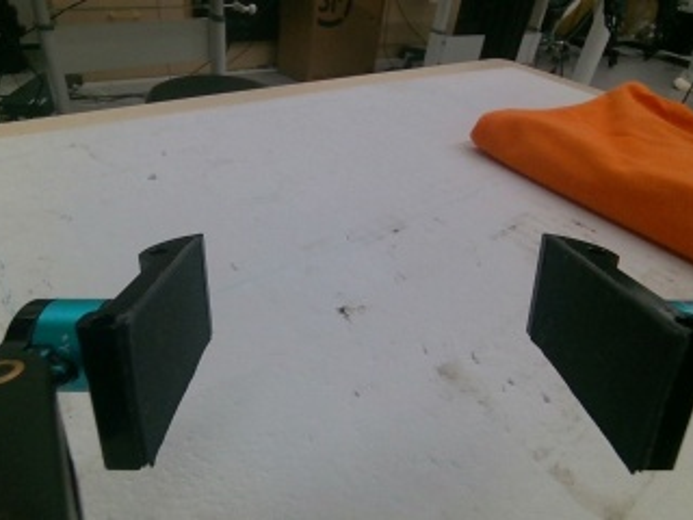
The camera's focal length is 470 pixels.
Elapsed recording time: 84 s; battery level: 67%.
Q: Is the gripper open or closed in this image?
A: The gripper is open.
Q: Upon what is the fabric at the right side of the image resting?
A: On the white tabletop.
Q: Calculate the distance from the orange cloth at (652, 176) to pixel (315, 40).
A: 241.8 centimeters
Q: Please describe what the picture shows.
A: The picture shows two black gripper jaws above a marked white work surface, with a folded orange fabric lying to the right and a cluttered room in the background.
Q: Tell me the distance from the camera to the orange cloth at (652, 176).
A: 29.0 centimeters
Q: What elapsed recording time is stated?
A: 84 seconds.
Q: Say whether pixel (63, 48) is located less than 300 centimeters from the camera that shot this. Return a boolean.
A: True
